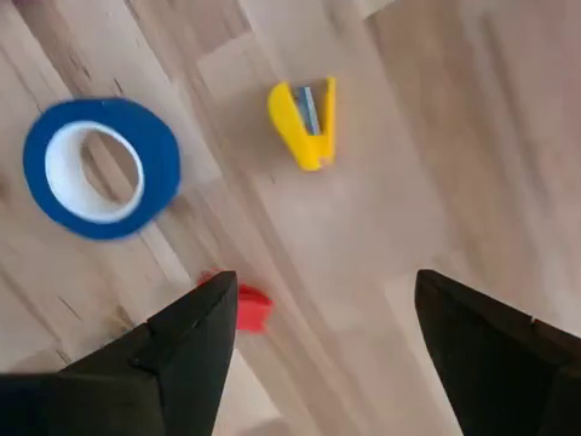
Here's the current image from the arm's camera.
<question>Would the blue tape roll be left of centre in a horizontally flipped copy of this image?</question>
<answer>No</answer>
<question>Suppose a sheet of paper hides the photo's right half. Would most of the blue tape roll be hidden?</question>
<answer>No</answer>
